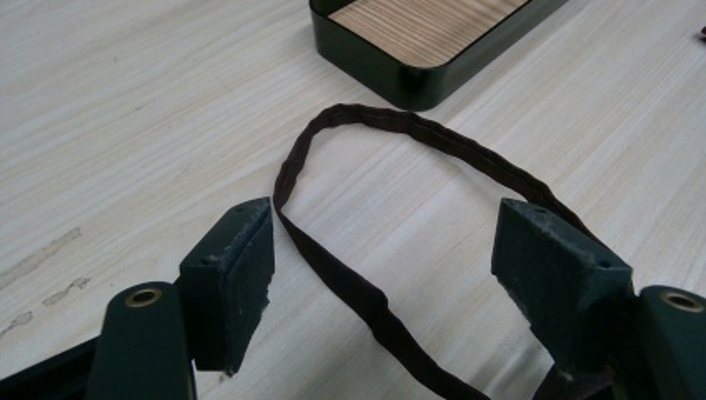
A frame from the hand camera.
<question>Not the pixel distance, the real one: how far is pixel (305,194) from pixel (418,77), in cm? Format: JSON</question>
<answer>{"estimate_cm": 8.3}</answer>
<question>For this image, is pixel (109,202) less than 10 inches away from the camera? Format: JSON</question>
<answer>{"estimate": true}</answer>
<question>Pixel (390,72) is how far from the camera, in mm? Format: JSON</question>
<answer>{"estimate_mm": 192}</answer>
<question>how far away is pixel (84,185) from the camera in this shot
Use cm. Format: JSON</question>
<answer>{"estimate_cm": 18.0}</answer>
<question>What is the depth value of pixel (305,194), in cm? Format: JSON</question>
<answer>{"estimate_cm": 17.6}</answer>
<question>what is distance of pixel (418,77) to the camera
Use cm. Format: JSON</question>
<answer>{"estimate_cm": 18.4}</answer>
